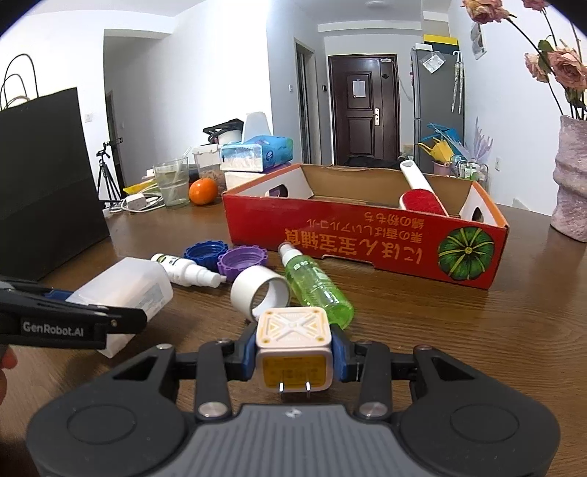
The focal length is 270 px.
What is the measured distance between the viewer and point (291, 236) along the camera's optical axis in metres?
0.311

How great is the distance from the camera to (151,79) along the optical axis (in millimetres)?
2691

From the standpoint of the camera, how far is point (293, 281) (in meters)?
0.239

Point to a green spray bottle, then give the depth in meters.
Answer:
(316, 286), 0.212 meters

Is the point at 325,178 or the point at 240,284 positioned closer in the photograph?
the point at 240,284

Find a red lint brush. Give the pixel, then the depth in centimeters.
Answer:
(420, 200), 31.9 centimeters

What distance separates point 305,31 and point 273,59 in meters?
1.346

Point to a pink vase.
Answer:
(572, 176)

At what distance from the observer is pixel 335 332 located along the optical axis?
0.120m

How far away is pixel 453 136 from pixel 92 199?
2.678 meters

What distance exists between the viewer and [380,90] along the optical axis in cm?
372.1

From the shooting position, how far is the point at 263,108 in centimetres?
250.1

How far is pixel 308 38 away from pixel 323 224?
4.282 metres

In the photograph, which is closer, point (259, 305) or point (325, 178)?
point (259, 305)

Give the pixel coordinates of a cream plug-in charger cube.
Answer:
[294, 349]

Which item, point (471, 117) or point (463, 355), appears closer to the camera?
point (463, 355)

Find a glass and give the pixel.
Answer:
(172, 182)

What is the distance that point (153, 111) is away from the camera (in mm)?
2948

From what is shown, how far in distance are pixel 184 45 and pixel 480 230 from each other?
3713 millimetres

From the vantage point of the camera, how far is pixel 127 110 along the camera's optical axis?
3076 mm

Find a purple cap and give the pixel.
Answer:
(242,262)

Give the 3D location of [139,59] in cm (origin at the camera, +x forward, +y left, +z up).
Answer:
(257.5, 220.7, 292.0)

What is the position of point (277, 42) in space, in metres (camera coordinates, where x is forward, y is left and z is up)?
(2.303, 0.186, 2.496)
